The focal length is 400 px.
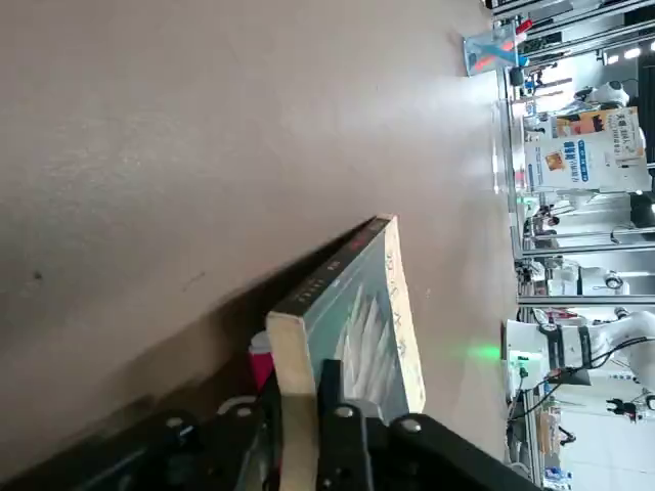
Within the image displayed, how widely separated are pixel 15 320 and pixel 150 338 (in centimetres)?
4.0

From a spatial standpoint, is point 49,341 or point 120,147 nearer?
point 49,341

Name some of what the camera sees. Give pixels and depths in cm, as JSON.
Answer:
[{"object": "book", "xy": [353, 312], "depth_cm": 18.7}]

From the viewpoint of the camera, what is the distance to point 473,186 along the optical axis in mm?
803

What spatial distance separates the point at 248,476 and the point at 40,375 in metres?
0.063

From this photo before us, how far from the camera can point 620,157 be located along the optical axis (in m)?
1.154

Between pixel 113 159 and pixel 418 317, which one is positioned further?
pixel 418 317

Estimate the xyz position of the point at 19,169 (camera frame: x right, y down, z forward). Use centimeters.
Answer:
(-7.9, -2.1, 10.1)

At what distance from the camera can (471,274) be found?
70.6 cm

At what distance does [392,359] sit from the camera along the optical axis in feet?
0.843

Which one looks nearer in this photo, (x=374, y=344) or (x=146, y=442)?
(x=146, y=442)

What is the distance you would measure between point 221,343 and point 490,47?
0.888 meters

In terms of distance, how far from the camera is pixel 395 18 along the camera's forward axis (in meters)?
0.404

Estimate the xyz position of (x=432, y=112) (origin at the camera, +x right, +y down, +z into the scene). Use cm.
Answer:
(13.7, -18.5, 52.5)

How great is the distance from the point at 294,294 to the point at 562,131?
1378 mm

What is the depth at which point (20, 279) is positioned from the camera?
0.325ft

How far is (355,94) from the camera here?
11.72 inches

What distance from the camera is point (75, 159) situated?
0.113 m
